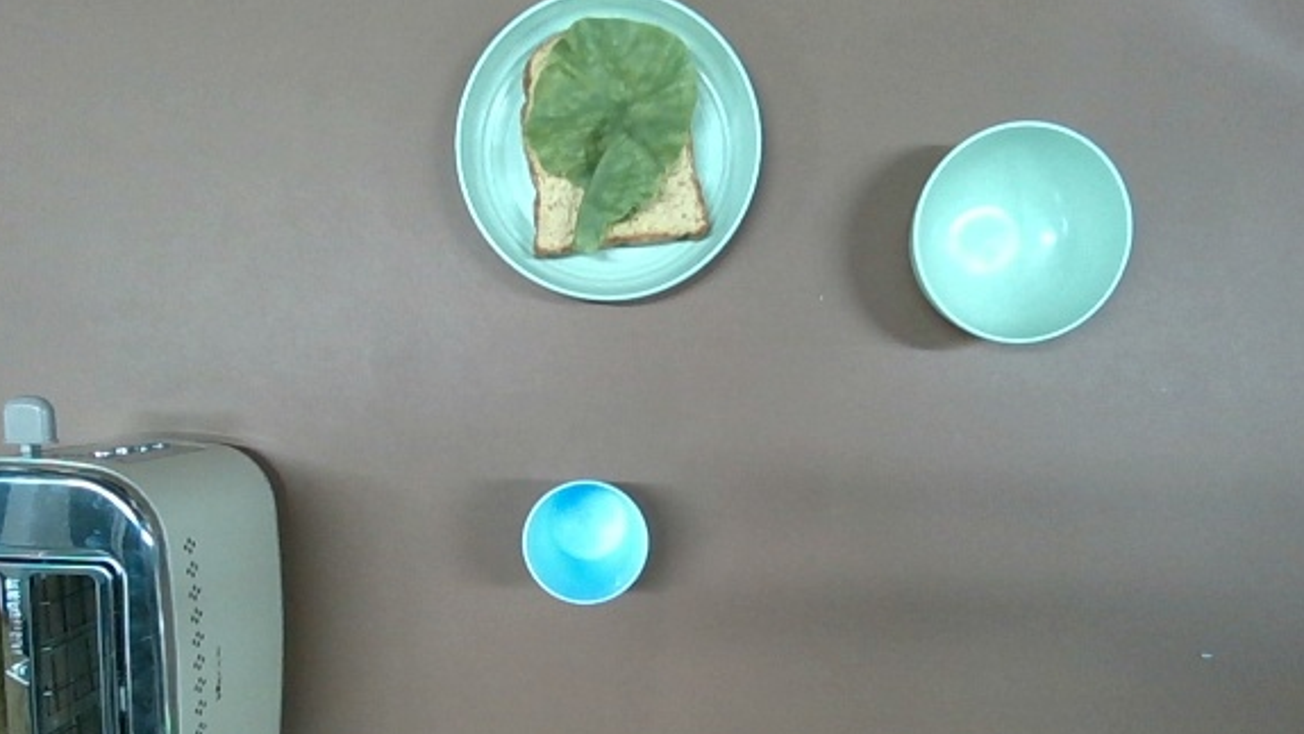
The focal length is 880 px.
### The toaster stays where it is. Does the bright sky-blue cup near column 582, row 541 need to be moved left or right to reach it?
left

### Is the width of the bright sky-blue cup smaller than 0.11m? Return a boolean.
True

